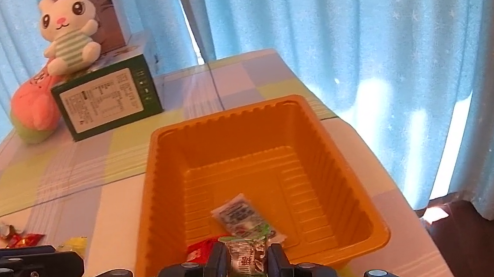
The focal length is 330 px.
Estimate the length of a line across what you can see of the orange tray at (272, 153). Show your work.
Actual size ≈ 22.6 cm
Opposite edges: (143, 190), (357, 177)
Size in pixels = √((357 - 143)² + (190 - 177)²) = 214 px
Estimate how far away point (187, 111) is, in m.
0.610
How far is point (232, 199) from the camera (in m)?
0.378
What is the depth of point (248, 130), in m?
0.451
